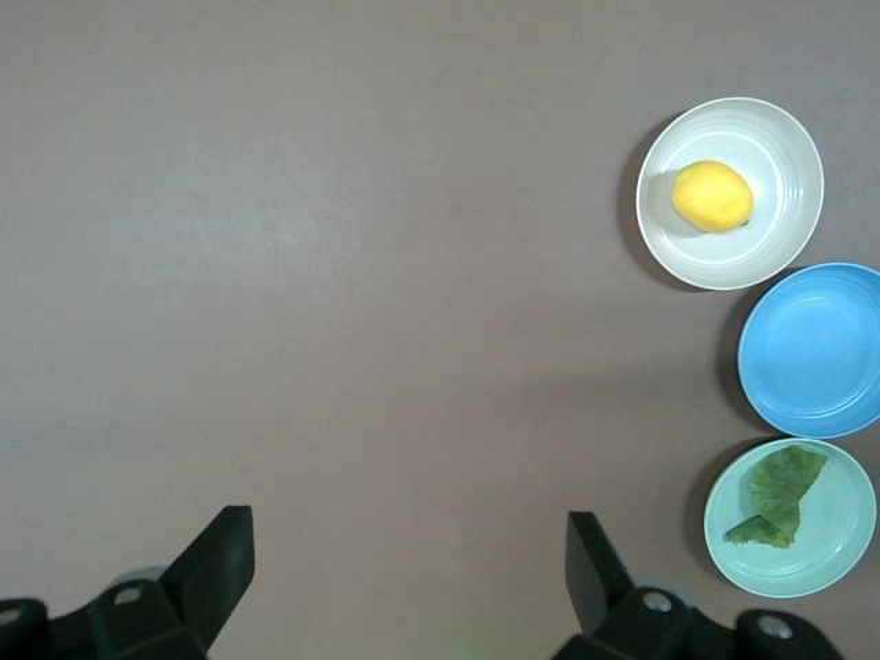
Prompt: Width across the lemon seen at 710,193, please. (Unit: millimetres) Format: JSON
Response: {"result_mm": 83}

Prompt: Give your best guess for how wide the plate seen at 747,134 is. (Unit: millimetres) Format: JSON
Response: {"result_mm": 198}

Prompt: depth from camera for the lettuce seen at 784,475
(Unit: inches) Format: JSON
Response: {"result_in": 24.3}

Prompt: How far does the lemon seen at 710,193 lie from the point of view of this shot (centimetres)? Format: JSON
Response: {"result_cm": 51.9}

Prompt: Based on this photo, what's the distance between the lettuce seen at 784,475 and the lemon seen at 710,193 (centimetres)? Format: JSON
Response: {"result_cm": 34.6}

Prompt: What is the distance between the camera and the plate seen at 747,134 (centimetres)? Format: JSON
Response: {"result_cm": 56.0}

